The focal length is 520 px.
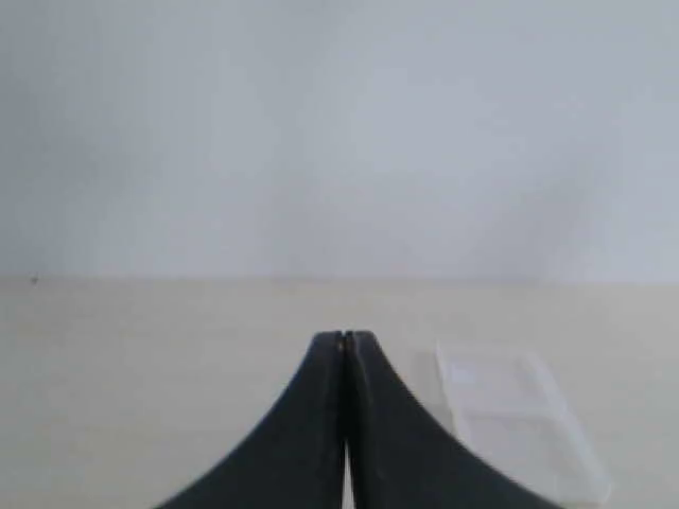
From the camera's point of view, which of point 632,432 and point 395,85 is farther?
point 395,85

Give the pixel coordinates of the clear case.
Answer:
(520,423)

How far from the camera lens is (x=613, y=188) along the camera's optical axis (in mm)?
738

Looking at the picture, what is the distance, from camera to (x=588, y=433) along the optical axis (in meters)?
0.486

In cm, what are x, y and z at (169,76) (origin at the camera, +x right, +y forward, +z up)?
(-19.3, 60.0, 17.6)

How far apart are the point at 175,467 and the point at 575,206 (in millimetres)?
608

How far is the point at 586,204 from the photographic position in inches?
29.19

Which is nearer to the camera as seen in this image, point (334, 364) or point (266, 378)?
point (334, 364)

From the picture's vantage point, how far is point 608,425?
498 millimetres

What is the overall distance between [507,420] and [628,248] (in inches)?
16.71

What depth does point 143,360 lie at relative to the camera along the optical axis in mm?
534

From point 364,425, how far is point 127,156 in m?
0.616

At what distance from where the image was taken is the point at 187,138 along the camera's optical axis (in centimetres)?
62.9

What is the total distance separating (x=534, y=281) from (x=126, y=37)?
0.628 meters

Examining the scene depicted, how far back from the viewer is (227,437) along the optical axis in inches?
17.39

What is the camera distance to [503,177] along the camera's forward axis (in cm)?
70.7

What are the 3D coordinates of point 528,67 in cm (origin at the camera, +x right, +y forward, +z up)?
(23.8, 65.6, 20.3)
